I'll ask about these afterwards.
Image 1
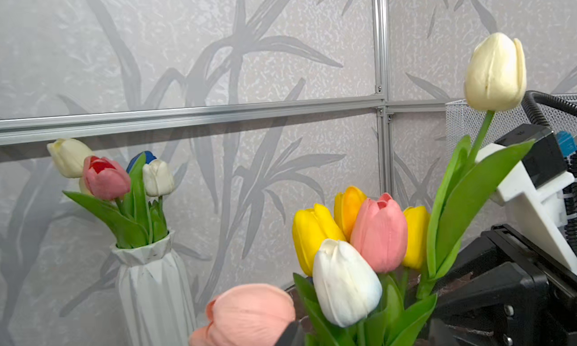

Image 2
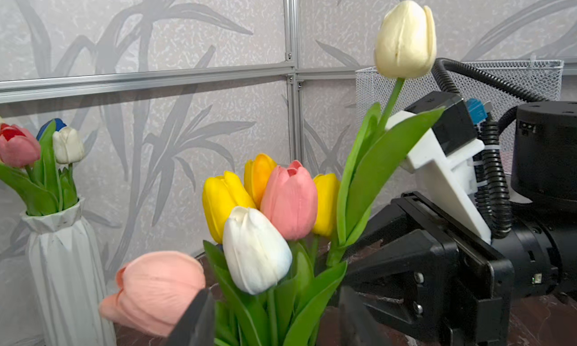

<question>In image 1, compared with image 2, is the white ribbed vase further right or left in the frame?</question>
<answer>right</answer>
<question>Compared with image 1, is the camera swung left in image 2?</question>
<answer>no</answer>
